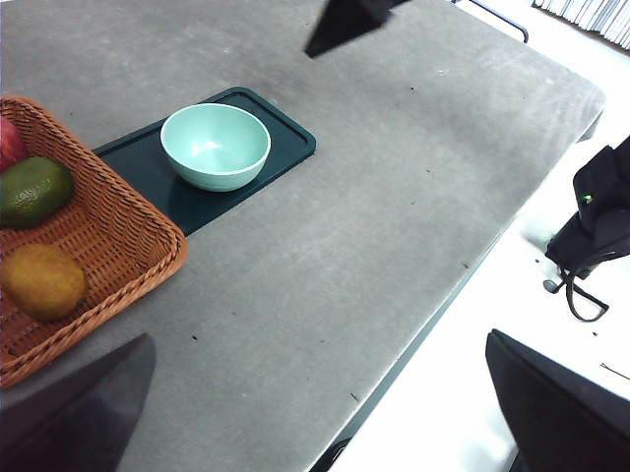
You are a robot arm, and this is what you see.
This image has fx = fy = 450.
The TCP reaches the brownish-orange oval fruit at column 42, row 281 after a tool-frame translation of 23.0 cm left, 9.3 cm down and 22.7 cm forward.
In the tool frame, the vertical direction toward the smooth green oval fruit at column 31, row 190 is down.
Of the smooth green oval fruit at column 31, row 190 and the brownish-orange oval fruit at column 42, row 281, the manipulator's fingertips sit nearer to the brownish-orange oval fruit.
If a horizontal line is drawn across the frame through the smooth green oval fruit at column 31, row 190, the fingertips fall below it.
